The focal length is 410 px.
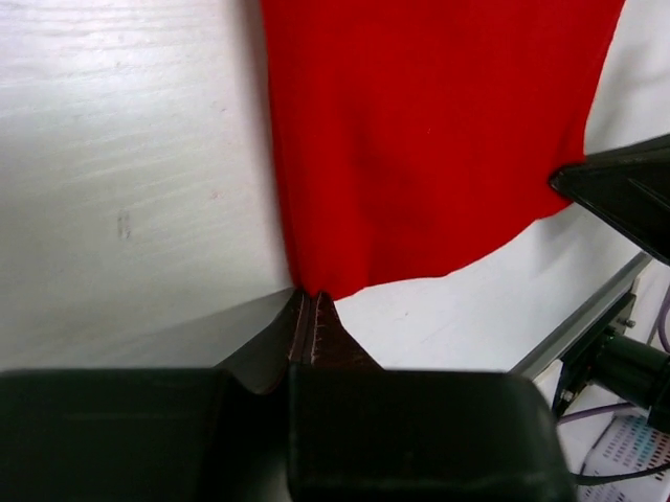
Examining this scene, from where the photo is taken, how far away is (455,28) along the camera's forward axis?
15.2cm

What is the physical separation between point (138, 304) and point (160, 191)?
3.2 centimetres

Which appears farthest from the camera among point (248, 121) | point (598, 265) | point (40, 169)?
point (598, 265)

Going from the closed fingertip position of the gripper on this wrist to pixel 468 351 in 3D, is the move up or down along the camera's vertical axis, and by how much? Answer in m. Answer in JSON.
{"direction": "down", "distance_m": 0.045}

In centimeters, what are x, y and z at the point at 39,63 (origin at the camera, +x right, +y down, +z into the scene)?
(-5.9, -3.9, 8.3)

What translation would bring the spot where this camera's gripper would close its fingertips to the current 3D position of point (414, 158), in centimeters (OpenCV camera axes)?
(3.9, -5.5, 1.1)

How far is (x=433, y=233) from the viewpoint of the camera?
18.7cm

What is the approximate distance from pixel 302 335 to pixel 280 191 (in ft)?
0.167

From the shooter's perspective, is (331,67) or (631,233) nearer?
(331,67)

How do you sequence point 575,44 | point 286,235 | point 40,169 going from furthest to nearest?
point 575,44, point 286,235, point 40,169

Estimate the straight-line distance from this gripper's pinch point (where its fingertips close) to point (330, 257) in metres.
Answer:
0.017

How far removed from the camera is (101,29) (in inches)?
3.44

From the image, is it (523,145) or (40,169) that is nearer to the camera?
(40,169)

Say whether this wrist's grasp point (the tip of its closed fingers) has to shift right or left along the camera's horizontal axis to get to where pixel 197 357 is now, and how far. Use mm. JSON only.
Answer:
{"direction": "left", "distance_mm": 36}

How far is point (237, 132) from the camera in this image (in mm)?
115

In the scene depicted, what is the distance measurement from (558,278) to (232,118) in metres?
0.305

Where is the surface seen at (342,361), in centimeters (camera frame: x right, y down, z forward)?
(0.3, 2.2, 8.3)

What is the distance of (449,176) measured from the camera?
0.182 meters

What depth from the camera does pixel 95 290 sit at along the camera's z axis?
10.4cm

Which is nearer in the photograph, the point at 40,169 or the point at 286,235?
the point at 40,169

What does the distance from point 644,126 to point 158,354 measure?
39.9 cm

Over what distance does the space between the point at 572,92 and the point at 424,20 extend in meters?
0.131

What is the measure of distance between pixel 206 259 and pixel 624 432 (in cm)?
85.6

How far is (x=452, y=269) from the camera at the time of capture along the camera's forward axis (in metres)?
0.209

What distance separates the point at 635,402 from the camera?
0.403 m

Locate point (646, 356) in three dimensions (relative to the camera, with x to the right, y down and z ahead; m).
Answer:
(0.319, 0.101, 0.405)

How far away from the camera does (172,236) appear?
0.113 metres
